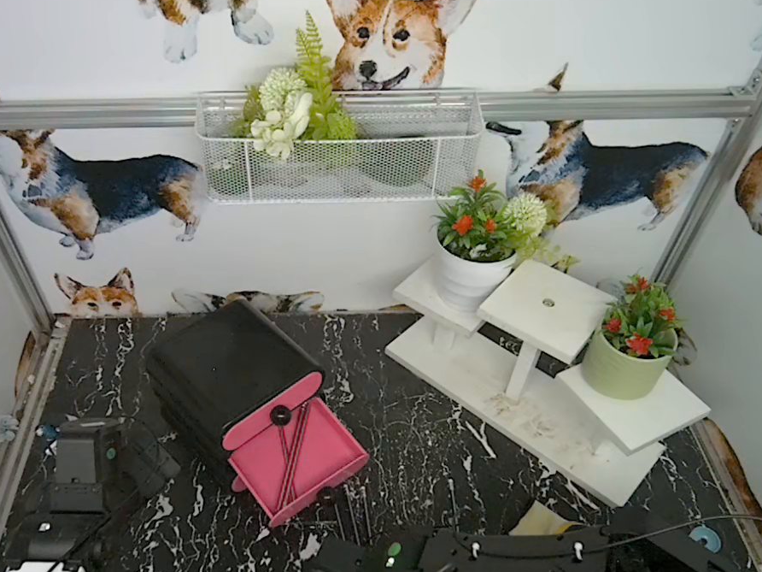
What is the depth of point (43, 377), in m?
1.18
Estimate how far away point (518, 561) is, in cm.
53.9
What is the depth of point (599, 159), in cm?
104.1
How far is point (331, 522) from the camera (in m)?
0.96
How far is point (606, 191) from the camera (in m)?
1.09
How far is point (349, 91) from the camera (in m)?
0.95
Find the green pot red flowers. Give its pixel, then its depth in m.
(629, 354), 0.833 m
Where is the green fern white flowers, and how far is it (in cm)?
(284, 108), 81.1 cm
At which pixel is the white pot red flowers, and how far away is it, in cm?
(480, 234), 92.1 cm
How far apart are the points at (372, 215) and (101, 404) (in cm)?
57.3
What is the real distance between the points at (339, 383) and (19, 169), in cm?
63.3
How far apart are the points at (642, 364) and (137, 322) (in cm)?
88.0
